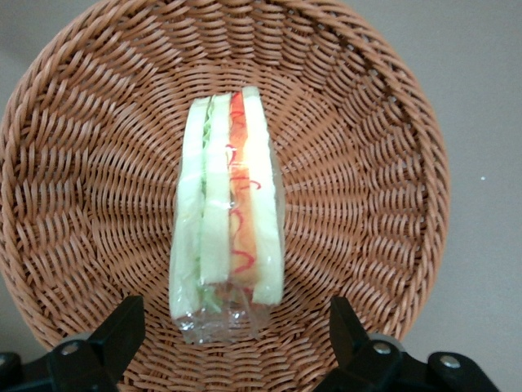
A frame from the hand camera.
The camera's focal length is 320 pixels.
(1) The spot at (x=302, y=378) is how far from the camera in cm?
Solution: 21.9
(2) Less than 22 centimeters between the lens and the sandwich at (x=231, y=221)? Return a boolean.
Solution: True
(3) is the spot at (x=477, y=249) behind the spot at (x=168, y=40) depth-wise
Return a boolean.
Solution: True
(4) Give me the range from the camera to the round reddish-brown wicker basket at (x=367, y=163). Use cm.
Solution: 24.2
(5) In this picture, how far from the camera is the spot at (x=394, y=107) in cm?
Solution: 20.4
